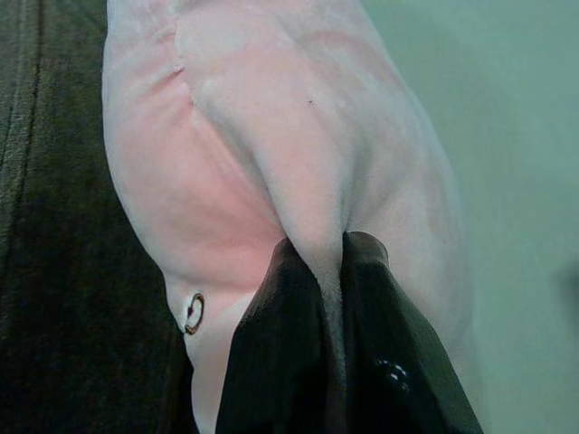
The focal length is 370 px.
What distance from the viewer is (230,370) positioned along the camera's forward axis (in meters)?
0.063

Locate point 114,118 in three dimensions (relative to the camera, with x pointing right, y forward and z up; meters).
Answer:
(-0.067, 0.140, 0.038)

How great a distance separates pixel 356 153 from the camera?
0.102m

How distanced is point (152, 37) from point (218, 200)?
7.2 cm

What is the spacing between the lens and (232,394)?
0.196 feet

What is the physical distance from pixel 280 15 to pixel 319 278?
0.311 feet

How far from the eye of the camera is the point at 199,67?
121 mm

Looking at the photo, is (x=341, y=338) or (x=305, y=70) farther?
(x=305, y=70)

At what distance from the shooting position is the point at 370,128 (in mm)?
111

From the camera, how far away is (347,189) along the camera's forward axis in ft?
0.289

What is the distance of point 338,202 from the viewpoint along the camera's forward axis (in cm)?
8.2

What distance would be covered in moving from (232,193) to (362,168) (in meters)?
0.038

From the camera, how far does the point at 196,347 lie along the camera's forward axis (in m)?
0.116

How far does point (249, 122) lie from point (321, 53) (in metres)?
0.039

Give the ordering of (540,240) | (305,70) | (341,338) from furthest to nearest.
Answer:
(540,240) → (305,70) → (341,338)

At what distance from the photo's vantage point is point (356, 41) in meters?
0.135

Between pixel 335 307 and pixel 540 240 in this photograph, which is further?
pixel 540 240

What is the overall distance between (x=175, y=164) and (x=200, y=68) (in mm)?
32

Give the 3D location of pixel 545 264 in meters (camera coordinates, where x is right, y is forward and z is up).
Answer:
(0.257, 0.374, -0.046)

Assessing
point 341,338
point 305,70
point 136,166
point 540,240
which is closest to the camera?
point 341,338

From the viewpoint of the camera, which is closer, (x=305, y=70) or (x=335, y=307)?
(x=335, y=307)

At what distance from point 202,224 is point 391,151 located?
0.065 metres

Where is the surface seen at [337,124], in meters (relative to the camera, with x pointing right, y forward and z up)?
(0.013, 0.101, 0.026)
